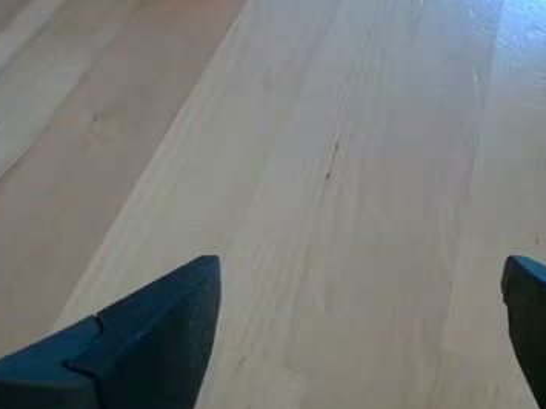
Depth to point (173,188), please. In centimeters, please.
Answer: 21.3
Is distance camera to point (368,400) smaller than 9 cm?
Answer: No
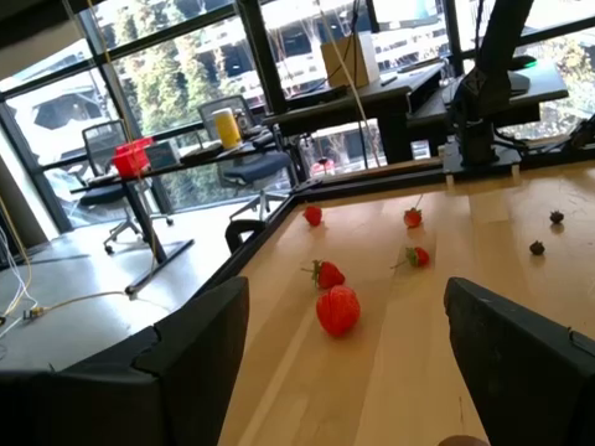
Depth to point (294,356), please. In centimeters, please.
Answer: 39.5
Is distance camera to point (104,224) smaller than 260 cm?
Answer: No
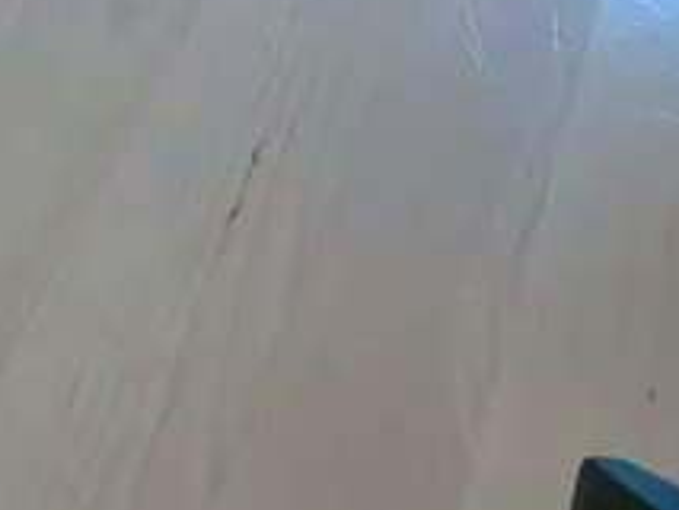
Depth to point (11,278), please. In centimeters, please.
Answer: 19.5
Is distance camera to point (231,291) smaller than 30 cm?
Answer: Yes
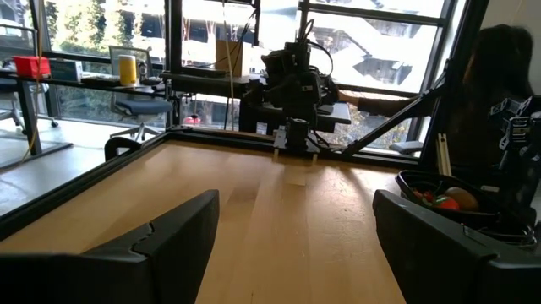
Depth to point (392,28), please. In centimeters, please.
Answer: 280.1
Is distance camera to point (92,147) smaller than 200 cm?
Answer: No
